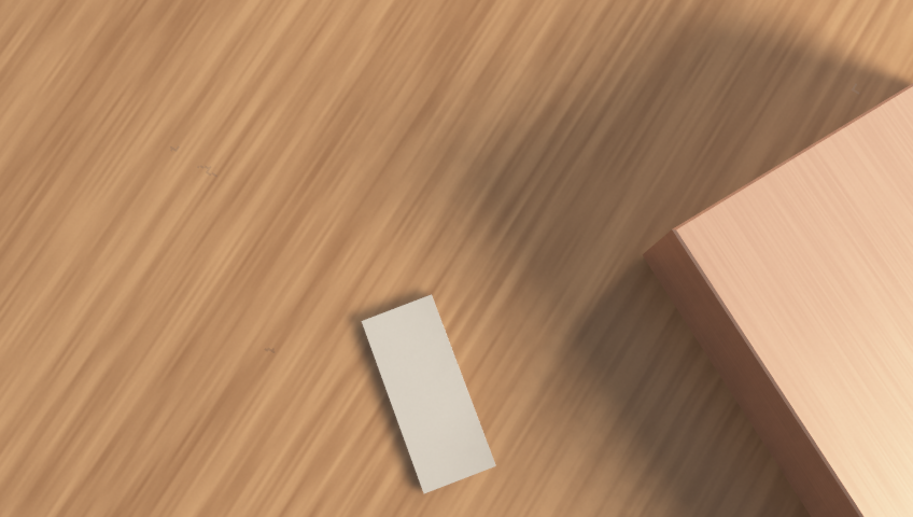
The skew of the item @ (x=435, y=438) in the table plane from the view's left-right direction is 69 deg.
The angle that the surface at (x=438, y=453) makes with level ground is 0 deg.
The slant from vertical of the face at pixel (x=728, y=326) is 0 deg.
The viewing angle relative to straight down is 9 deg.
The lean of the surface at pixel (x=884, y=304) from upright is 90 deg.
